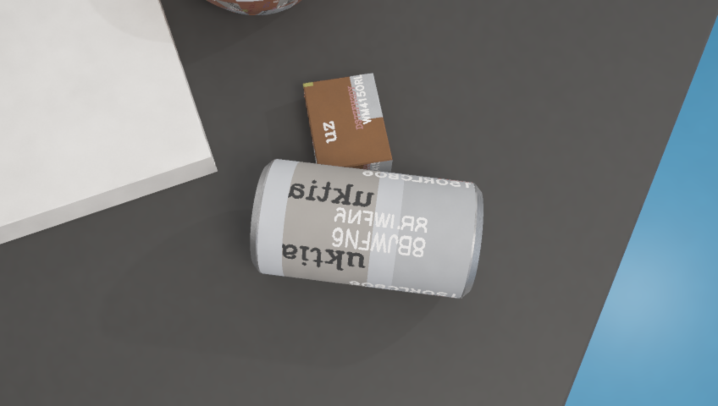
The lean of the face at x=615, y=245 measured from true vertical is 90°.
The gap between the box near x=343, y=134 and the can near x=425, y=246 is 8 mm.
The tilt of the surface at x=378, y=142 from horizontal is 0°.
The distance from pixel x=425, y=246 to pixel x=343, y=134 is 108 mm.
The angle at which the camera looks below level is 68°.
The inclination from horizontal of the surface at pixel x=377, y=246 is 35°.
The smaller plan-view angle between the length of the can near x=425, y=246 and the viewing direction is 84°.
